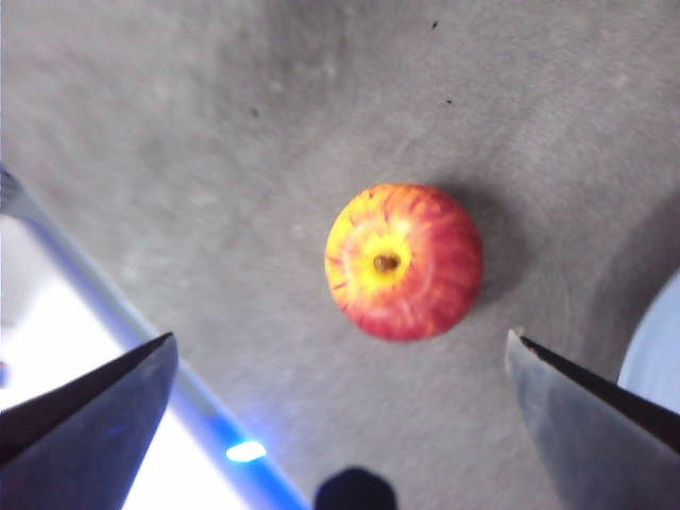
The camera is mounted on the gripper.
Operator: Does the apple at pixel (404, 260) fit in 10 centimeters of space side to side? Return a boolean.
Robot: True
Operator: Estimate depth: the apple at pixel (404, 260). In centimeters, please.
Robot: 20.0 centimeters
